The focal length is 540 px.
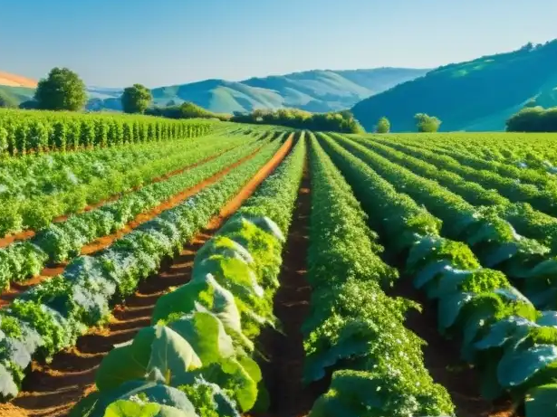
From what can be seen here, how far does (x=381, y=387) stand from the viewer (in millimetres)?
4717

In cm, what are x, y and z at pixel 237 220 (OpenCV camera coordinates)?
(-89, 25, 1209)

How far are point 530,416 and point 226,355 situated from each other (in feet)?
9.11

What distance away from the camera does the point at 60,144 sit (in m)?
43.8

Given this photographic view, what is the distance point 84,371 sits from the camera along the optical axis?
7.79 metres

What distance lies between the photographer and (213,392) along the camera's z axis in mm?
4654

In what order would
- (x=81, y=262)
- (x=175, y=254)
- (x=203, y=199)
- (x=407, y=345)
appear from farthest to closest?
(x=203, y=199)
(x=175, y=254)
(x=81, y=262)
(x=407, y=345)

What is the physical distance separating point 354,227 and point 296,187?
12.1 meters

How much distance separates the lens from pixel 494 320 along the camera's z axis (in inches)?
258

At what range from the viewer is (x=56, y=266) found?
12.9 meters

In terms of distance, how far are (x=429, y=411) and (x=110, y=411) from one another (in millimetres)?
2584

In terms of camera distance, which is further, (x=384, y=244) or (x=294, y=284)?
(x=384, y=244)

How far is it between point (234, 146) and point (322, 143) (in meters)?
17.5

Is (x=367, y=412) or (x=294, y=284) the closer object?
(x=367, y=412)

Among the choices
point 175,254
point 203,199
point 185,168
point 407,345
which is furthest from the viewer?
point 185,168

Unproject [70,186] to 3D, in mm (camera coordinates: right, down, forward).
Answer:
(-8076, -866, 21554)

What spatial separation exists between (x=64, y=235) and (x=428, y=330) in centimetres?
860

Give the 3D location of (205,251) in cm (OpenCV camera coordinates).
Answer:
(-122, 72, 920)

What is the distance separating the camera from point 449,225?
13.2 metres

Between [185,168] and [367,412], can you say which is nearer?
[367,412]

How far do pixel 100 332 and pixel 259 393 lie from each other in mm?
4098

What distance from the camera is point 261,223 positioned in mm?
11968

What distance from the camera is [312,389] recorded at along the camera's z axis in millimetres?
6797
